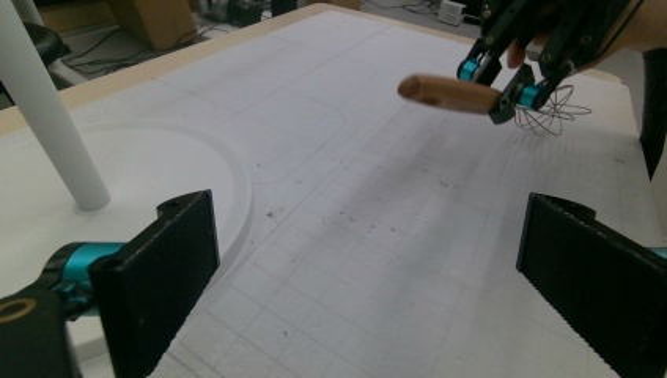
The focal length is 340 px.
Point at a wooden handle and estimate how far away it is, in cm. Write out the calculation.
Position in the image: (447, 93)
Endpoints: (446, 107), (452, 79)
Size in the image = sqrt((452 - 446)^2 + (107 - 79)^2) = 29 px
Actual size: about 1.7 cm
Depth = focal length * actual size / size in the image = 340 * 1.7 / 29 = 19.9 cm
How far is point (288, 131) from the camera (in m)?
0.333
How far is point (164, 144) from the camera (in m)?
0.285
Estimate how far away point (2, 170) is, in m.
0.245
